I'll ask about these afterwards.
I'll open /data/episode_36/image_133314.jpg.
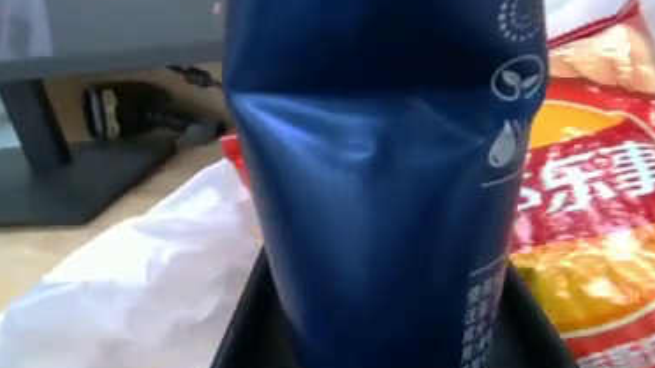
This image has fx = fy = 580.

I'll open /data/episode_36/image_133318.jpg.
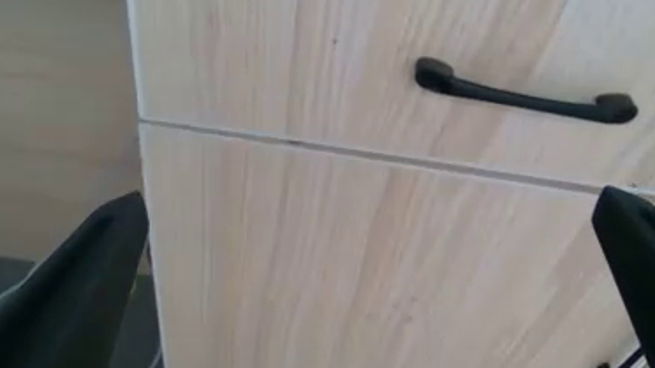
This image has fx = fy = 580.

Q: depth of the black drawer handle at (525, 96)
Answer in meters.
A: 0.339 metres.
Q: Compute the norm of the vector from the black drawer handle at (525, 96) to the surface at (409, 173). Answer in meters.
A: 0.092 metres.
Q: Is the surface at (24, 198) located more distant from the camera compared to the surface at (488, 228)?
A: Yes.
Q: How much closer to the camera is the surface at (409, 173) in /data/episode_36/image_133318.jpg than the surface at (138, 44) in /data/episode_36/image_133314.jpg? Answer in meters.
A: 0.071 metres.
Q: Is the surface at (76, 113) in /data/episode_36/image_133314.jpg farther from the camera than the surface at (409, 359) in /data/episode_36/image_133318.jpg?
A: Yes.
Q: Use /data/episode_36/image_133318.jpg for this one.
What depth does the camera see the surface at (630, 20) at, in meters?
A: 0.319 metres.
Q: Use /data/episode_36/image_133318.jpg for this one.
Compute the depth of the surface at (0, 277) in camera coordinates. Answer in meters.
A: 1.180 metres.
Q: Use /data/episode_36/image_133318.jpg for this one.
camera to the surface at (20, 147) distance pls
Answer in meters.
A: 1.034 metres.
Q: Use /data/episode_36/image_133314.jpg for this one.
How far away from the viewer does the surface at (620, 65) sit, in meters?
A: 0.178 metres.
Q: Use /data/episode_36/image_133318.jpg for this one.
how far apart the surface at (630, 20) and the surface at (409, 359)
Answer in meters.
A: 0.374 metres.
